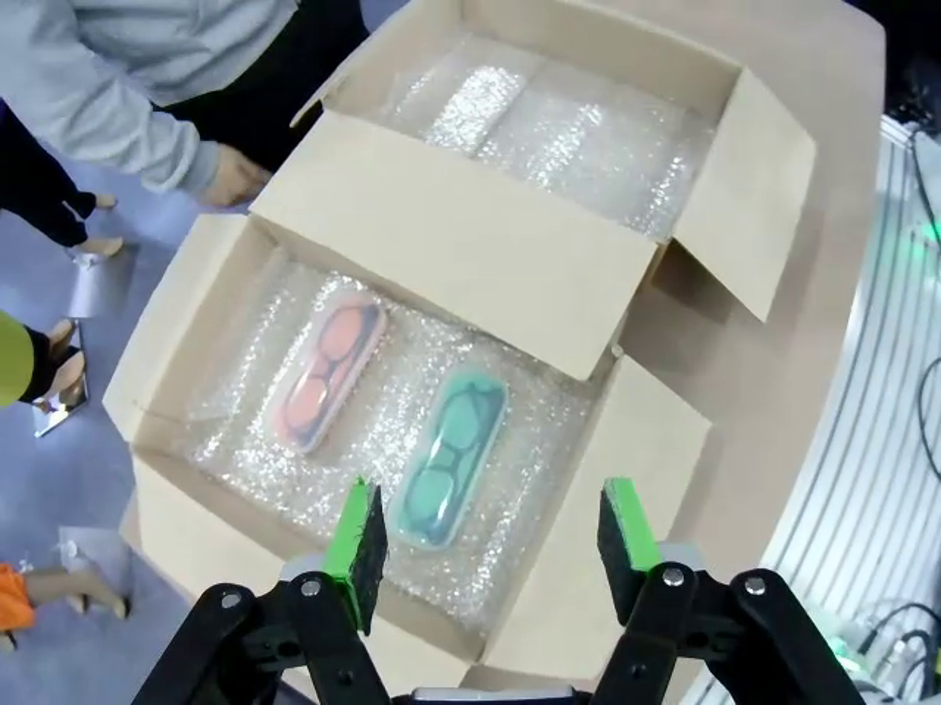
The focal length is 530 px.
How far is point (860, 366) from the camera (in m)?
0.58
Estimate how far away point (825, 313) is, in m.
0.46
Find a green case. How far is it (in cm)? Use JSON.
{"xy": [452, 460], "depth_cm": 45.7}
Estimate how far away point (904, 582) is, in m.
0.50
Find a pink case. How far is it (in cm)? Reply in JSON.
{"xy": [327, 372], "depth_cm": 50.9}
